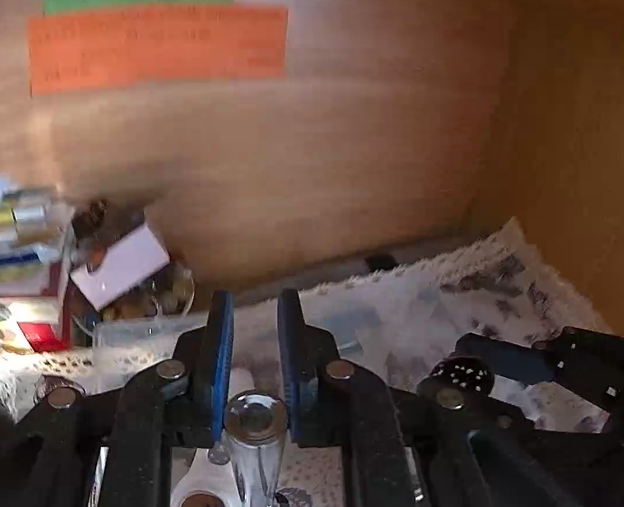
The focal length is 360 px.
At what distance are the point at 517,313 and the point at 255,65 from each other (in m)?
0.38

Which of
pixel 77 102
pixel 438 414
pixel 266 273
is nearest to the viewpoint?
pixel 438 414

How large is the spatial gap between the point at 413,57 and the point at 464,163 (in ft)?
0.57

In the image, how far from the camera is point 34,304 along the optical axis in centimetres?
17.9

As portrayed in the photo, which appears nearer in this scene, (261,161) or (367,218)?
(261,161)

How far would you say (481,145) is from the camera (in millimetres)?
432

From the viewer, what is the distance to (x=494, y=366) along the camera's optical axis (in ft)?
0.55

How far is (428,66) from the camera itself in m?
0.33

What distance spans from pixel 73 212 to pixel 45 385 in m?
0.14

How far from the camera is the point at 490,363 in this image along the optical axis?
0.17 meters

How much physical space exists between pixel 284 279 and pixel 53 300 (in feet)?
0.76

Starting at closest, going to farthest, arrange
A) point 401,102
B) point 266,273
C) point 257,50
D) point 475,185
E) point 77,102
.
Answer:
point 77,102 → point 257,50 → point 401,102 → point 266,273 → point 475,185

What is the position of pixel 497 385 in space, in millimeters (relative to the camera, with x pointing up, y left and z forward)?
(-126, -177, 288)

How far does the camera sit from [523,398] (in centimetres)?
27.8

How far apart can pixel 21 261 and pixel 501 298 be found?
459mm

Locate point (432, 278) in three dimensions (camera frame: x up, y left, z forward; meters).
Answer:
(-0.031, -0.138, 0.397)

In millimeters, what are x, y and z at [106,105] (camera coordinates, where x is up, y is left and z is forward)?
(109, 153, 220)

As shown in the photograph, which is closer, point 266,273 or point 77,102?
point 77,102

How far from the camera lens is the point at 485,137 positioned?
427 millimetres

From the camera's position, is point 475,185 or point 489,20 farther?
point 475,185

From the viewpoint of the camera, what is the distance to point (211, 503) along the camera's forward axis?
0.16 meters

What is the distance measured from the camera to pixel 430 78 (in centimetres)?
33.5

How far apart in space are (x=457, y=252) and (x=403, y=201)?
9.4cm
